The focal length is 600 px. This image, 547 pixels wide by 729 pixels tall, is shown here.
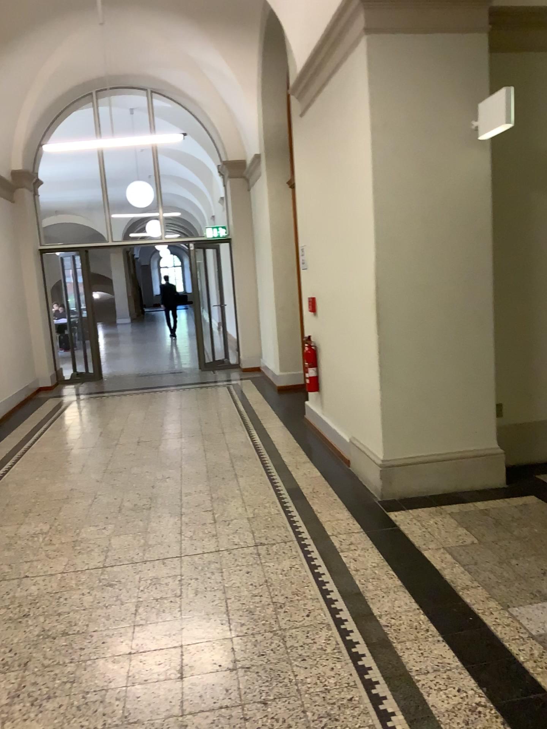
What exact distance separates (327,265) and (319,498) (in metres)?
1.90

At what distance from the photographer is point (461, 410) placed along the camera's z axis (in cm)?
388

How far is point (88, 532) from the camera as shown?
359 cm

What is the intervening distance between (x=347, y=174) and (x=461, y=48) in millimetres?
964

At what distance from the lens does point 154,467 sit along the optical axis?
4.77m

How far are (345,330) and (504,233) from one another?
1.27m

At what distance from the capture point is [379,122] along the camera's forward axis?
3.56 meters

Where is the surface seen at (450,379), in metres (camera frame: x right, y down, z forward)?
(1.11, 0.10, 3.83)

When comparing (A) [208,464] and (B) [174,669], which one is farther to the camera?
(A) [208,464]

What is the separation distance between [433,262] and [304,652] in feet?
7.84

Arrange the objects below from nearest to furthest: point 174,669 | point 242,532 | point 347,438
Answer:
point 174,669 → point 242,532 → point 347,438

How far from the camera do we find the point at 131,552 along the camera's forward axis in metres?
3.28

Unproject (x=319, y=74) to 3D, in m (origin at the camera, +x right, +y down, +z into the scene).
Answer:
(0.32, -2.07, 4.33)

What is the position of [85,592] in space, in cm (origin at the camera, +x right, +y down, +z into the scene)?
(-90, 110, 289)

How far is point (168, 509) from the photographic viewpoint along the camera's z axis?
3865 millimetres

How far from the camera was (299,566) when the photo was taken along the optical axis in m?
2.99

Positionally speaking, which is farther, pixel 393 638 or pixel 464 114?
pixel 464 114

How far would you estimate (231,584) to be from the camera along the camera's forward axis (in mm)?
2863

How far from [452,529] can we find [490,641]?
1008 millimetres

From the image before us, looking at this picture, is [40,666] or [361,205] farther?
[361,205]

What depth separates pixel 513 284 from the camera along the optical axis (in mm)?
4121

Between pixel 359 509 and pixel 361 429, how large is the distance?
664mm

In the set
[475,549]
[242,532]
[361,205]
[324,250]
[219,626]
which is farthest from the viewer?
[324,250]
